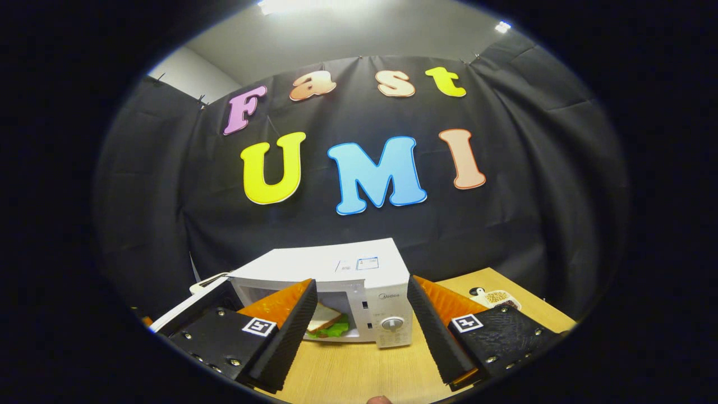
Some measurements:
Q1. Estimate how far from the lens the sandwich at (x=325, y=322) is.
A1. 0.340 m

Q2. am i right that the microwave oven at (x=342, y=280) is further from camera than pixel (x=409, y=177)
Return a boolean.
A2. False

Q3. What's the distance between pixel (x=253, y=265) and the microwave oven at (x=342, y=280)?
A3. 0.260 m

